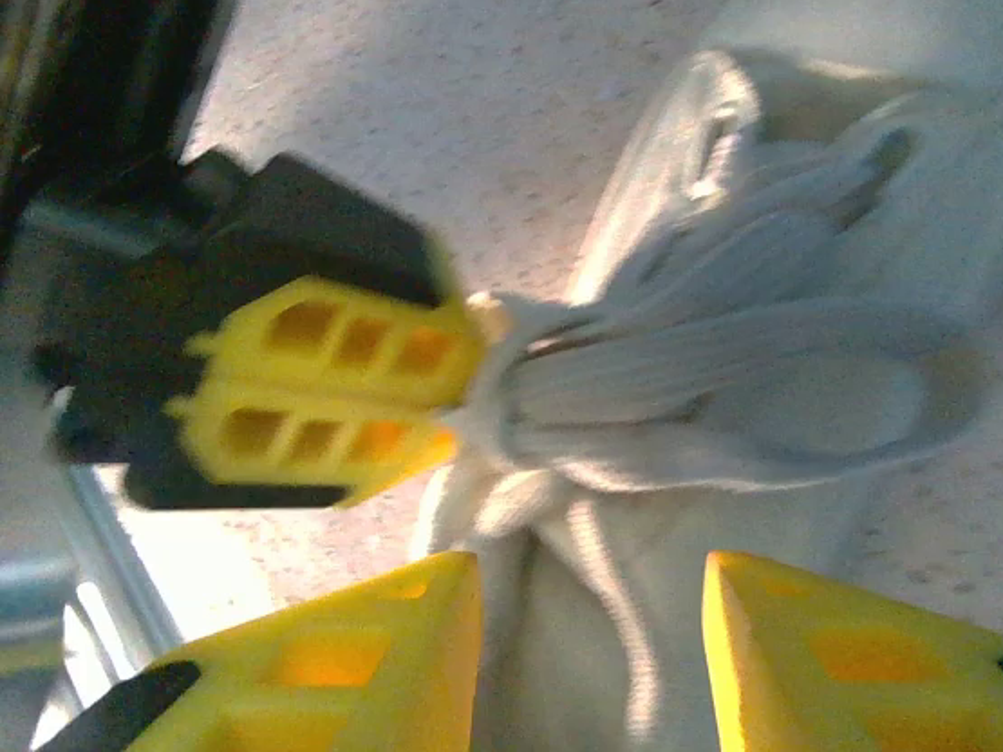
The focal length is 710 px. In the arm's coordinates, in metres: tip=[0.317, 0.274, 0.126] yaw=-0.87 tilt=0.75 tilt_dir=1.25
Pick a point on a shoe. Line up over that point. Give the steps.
Shoe: at (817, 210)
Going straight down, the gripper lands at: (671, 553)
Error right in the picture ≈ 0.024 m
Error up in the picture ≈ 0.063 m
Picture right, in the arm's axes = (cos(yaw), sin(yaw)) = (cos(-0.87), sin(-0.87)) = (0.645, -0.764)
Picture up, in the arm's axes = (-sin(yaw), cos(yaw)) = (0.764, 0.645)
Move = error right × picture right + error up × picture up = 0.024 × (0.645, -0.764) + 0.063 × (0.764, 0.645) = (0.064, 0.022) m
Target = tip + move = (0.317, 0.274) + (0.064, 0.022) = (0.381, 0.296) m
Distance to move = √(0.064² + 0.022²) = 0.068 m
Lined up to begin with (within 0.02 m)? 0.068 ≥ 0.02, so no
